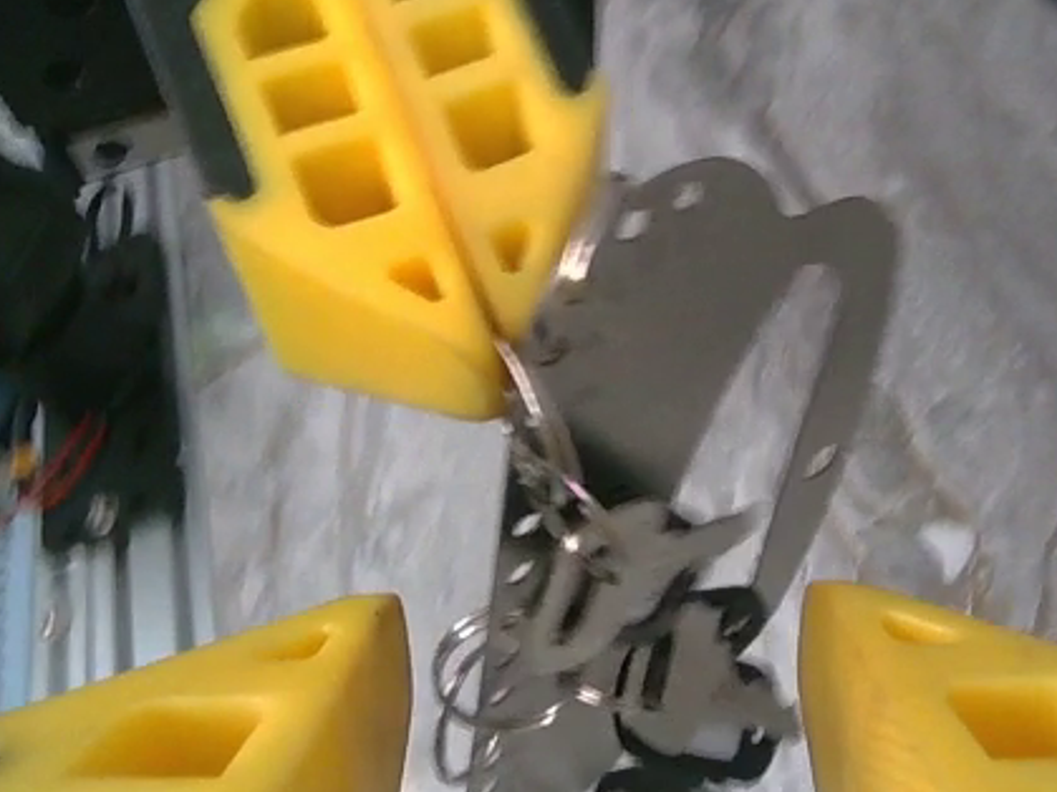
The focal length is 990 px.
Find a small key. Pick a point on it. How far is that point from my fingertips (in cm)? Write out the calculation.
Where the fingertips would meet: pixel (604, 636), depth ≈ 9.3 cm
Small key: pixel (604, 591), depth ≈ 12.7 cm
Ahead = object depth − fingertip depth = 12.7 − 9.3 = 3.4 cm
Right of the fingertips ≈ 0.0 cm
Down from the fingertips ≈ 0.7 cm
Distance = √(ahead² + right² + down²) = √(3.4² + 0.0² + 0.7²) = 3.5 cm
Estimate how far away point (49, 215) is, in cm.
44.3
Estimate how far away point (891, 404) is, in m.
0.41
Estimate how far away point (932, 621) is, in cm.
8.1
